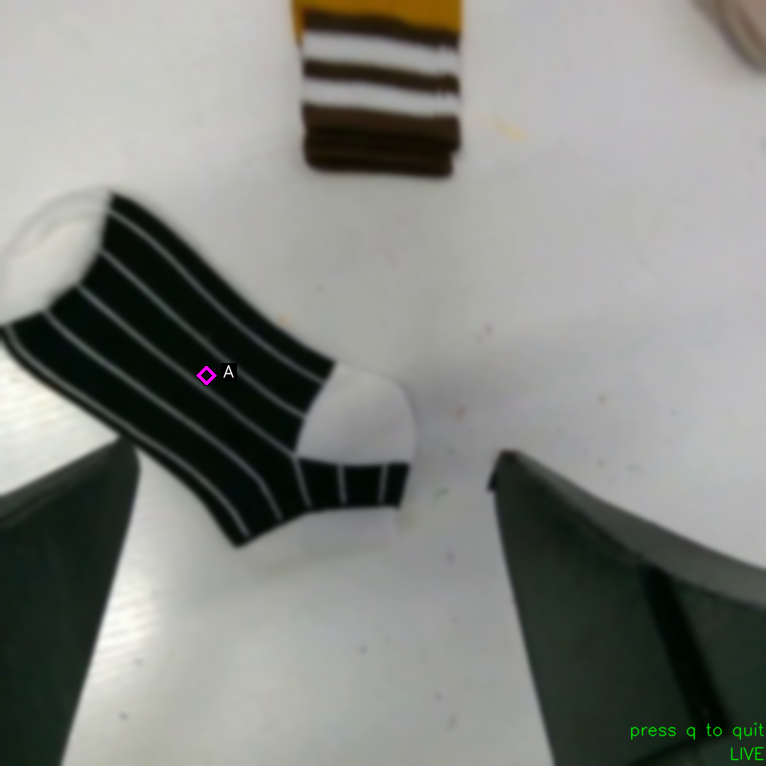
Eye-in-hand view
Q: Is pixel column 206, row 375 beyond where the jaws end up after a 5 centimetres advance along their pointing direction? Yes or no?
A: yes
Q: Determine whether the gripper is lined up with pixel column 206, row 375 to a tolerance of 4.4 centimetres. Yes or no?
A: no
